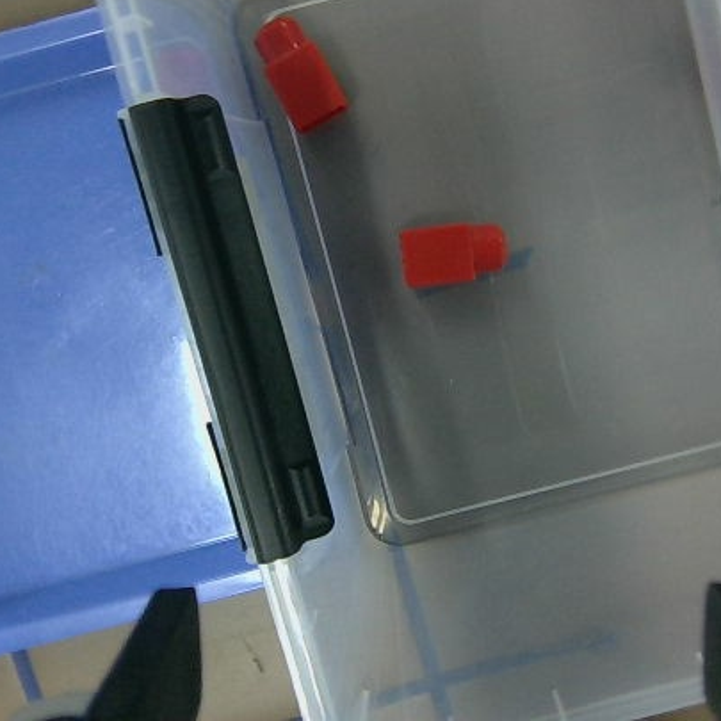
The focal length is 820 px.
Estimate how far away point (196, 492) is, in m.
0.49
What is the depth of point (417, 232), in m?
0.44
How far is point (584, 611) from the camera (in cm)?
50.5
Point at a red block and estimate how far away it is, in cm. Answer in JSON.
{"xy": [310, 97], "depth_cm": 43.1}
